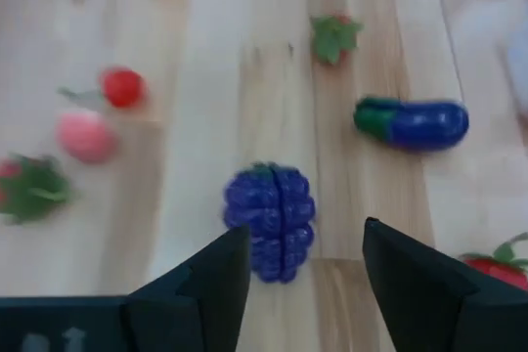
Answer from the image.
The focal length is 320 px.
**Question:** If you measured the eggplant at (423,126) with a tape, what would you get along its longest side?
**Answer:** Maybe 7.2cm.

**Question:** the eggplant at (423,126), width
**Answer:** Around 3.1cm, I'd say.

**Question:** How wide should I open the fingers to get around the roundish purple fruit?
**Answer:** About 4.2cm.

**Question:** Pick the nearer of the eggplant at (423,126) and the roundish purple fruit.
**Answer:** The roundish purple fruit, I think.

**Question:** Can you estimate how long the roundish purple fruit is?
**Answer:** Maybe 6.2cm.

